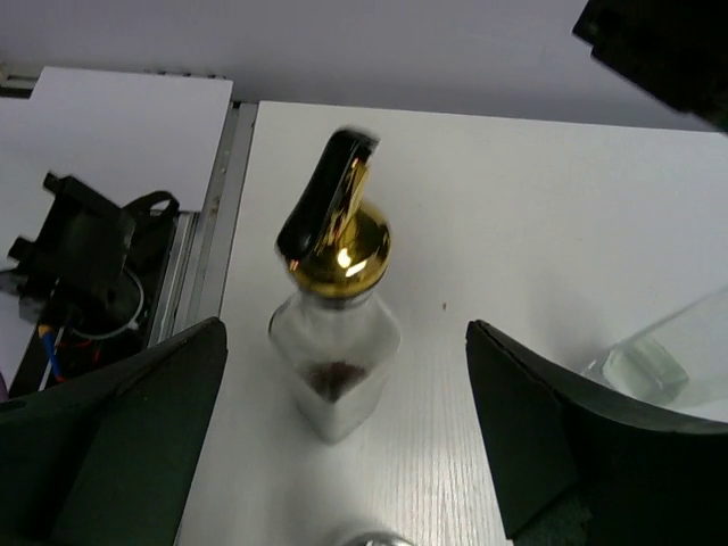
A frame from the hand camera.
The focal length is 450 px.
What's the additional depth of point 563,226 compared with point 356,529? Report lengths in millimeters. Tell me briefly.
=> 133 mm, approximately.
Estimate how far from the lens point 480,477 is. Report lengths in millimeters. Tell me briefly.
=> Around 356 mm.
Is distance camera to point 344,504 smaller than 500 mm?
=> yep
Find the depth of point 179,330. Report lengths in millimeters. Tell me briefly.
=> Around 400 mm.
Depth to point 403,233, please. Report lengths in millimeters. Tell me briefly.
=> Close to 454 mm.
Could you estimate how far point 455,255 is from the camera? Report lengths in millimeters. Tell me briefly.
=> Maybe 445 mm.
